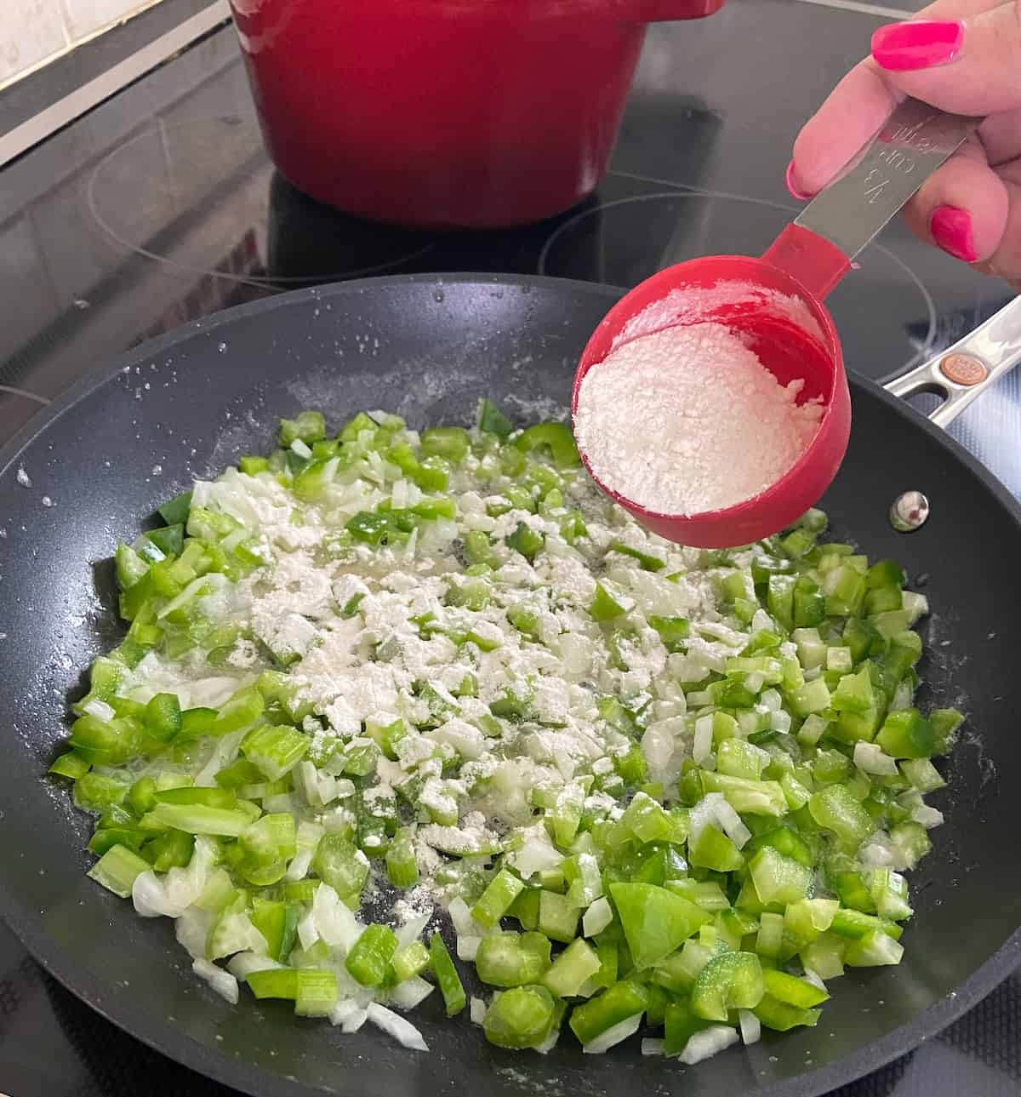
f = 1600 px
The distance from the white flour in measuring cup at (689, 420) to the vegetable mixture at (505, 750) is 9.3 cm.
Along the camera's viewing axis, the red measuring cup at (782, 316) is 39.6 cm out.
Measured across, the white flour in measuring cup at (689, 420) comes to 6.0 cm.
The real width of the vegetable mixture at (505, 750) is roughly 21.0 cm.
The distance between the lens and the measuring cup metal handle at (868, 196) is 37.7 cm.
